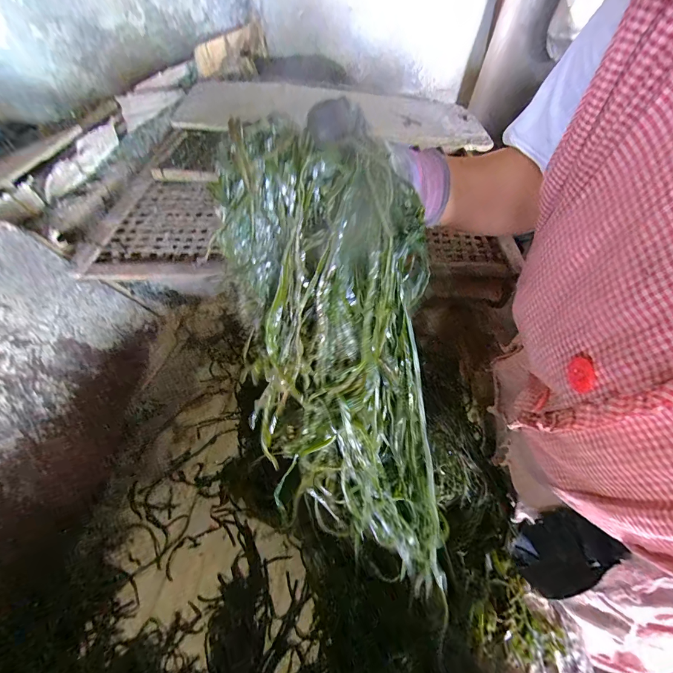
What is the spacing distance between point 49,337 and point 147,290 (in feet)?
0.700

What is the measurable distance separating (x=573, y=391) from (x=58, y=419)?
687 mm

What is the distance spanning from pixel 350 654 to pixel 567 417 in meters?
0.376

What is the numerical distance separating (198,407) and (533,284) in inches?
24.37

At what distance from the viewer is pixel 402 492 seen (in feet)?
1.035

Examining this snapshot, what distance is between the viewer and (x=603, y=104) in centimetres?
20.3

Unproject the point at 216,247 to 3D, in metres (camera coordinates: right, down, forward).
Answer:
(-0.223, -0.166, 0.627)

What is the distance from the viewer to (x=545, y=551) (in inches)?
14.22

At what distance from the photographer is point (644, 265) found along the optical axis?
17.3 centimetres

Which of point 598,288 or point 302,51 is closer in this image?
point 598,288

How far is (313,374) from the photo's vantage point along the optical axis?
27.3cm

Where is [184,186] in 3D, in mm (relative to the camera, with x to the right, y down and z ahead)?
(-331, -327, 736)

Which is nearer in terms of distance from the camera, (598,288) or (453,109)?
(598,288)

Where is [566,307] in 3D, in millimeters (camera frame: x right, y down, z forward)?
(154, -20, 226)

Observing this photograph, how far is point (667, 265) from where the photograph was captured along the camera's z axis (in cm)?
16.2

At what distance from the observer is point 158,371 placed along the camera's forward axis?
700mm

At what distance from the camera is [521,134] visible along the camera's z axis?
12.40 inches

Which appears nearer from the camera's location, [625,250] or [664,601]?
[625,250]

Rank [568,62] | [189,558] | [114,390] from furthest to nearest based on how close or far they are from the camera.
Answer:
[114,390], [189,558], [568,62]

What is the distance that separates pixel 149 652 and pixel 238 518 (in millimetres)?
174

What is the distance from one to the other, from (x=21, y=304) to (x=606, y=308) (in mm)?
741

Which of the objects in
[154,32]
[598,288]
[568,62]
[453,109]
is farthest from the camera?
[154,32]

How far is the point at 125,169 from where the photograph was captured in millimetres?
863
